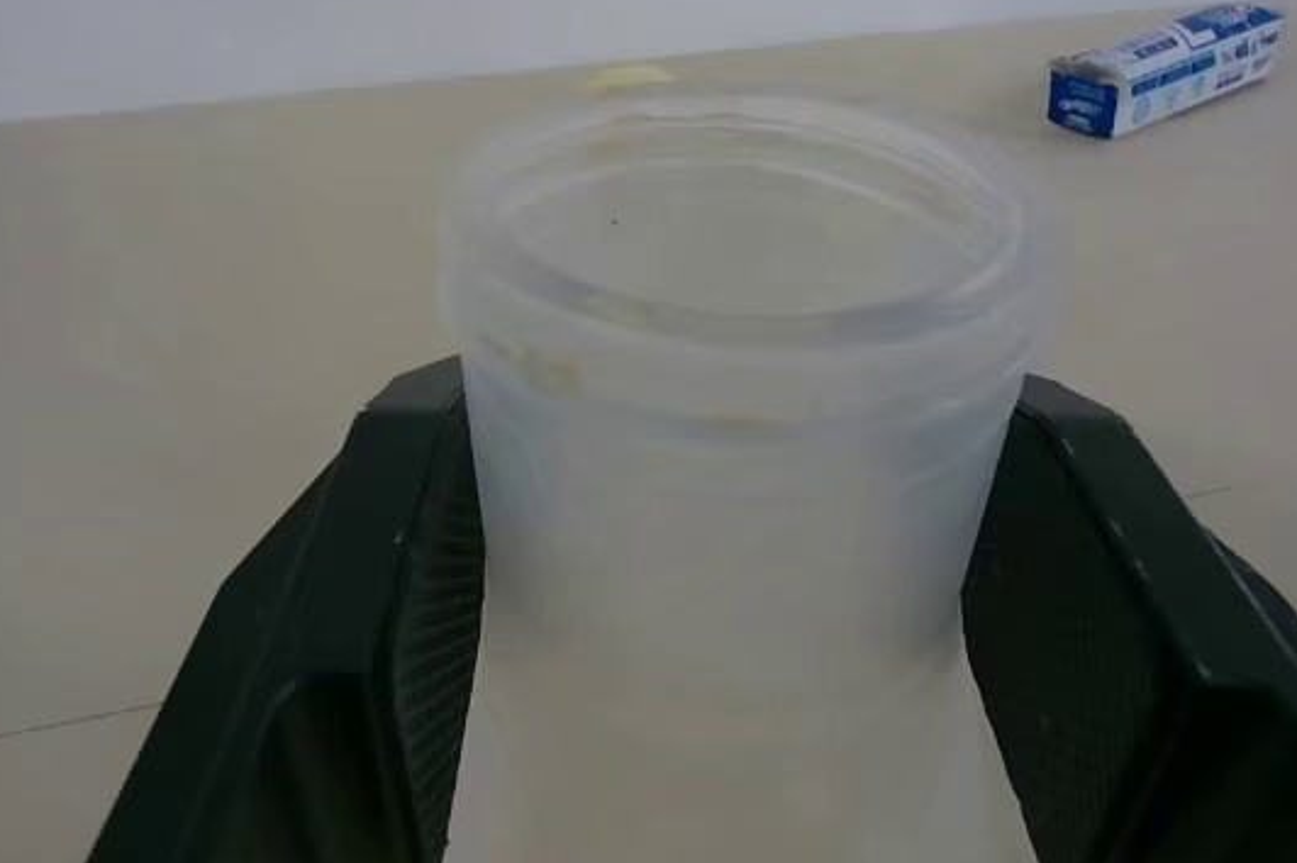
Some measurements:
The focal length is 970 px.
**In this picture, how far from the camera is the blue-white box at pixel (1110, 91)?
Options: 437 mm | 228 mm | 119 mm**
437 mm

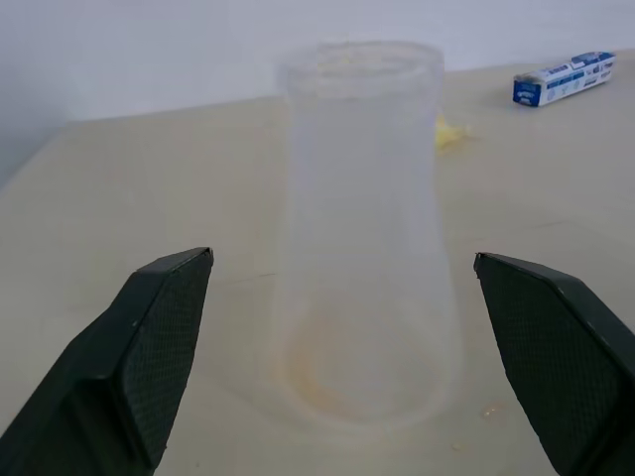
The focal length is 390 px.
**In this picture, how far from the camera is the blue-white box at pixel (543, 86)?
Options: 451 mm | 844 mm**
451 mm

